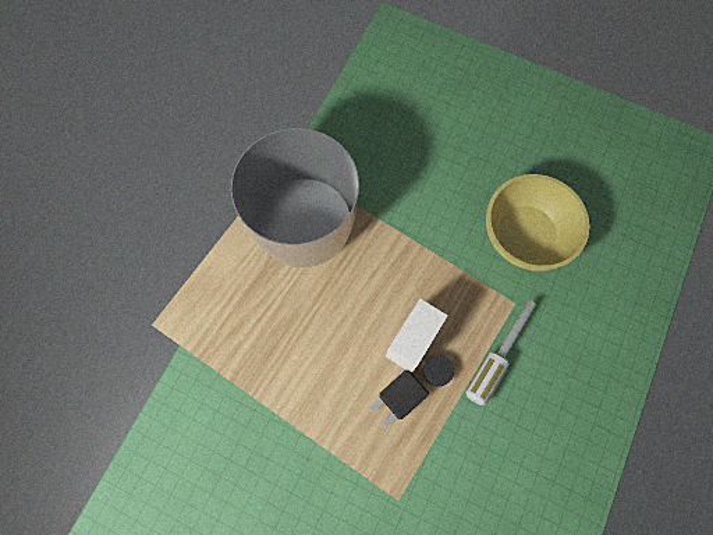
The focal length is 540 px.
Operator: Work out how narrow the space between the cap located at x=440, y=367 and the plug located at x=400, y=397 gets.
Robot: 0.8 cm
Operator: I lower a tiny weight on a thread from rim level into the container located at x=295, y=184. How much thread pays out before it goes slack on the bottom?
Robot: 10.5 cm
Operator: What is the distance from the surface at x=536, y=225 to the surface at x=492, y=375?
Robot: 20.3 cm
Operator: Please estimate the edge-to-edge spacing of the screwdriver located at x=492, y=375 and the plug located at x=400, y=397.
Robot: 4.3 cm
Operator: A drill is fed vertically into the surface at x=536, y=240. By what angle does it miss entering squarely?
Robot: 0 deg
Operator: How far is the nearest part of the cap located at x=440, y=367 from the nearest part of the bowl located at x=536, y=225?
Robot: 13.3 cm
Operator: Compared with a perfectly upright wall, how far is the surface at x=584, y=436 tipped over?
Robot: 90 deg
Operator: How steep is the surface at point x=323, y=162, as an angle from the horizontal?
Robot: 85 deg
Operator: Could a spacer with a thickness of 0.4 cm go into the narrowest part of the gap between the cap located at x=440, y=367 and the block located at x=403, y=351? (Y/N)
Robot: Y
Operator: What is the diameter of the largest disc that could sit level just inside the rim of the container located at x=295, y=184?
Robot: 13.5 cm
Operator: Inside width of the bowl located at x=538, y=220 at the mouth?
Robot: 11.1 cm
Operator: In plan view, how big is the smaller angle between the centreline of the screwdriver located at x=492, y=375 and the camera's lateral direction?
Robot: 56 deg
